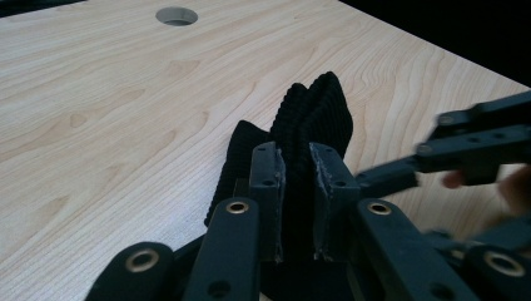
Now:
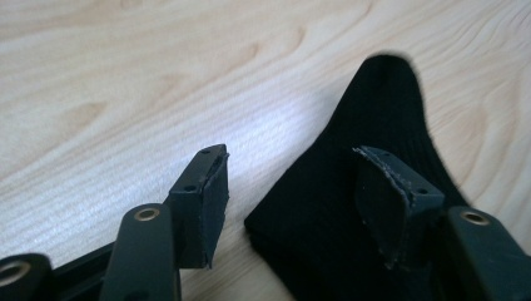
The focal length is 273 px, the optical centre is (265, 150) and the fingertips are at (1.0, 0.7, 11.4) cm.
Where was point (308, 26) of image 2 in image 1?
[210, 109]
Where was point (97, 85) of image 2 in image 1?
[60, 185]
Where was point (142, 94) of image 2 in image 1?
[95, 183]
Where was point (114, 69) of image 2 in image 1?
[72, 171]
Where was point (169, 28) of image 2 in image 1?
[109, 133]
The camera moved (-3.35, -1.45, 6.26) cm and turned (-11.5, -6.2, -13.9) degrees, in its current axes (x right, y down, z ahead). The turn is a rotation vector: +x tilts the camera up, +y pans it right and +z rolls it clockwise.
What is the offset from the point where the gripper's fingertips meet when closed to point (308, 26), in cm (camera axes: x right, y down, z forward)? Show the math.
Match in image 1: (210, 109)
Lens distortion: small
With the camera's turn undone = (210, 109) rotated by (11.5, 6.2, 13.9) degrees = (256, 43)
Parallax in x = 256 - 308 = -52 px
Pixels from centre = 256 - 265 = -9 px
Depth = (focal length * move right - pixels from centre * move ahead) / parallax = (273 * (-3.35) - (-9) * 6.26) / (-52) = (-914.55 - (-56.34)) / (-52) = -858.21 / (-52) = 16.5 cm
Right of the camera = (x - centre x) * depth / focal length = (308 - 265) * 16.5 / 273 = 2.6 cm
Down from the camera = (y - centre y) * depth / focal length = (26 - 150) * 16.5 / 273 = -7.5 cm
Offset = (right, down, depth) - fingertips = (2.6, -7.5, 16.5) - (1.0, 0.7, 11.4) = (1.6, -8.2, 5.1) cm
Between the fingers? no
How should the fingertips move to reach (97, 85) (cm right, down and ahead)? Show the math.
Match in image 1: (60, 185)
Lens distortion: small
With the camera's turn undone = (60, 185) rotated by (11.5, 6.2, 13.9) degrees = (105, 86)
Parallax in x = 105 - 97 = 8 px, too small to triangulate
Estimated depth ~ 12.2 cm
Right of the camera = (x - centre x) * depth / focal length = (97 - 265) * 12.2 / 273 = -7.5 cm
Down from the camera = (y - centre y) * depth / focal length = (85 - 150) * 12.2 / 273 = -2.9 cm
Offset = (right, down, depth) - fingertips = (-7.5, -2.9, 12.2) - (1.0, 0.7, 11.4) = (-8.5, -3.6, 0.8) cm
Between the fingers? no
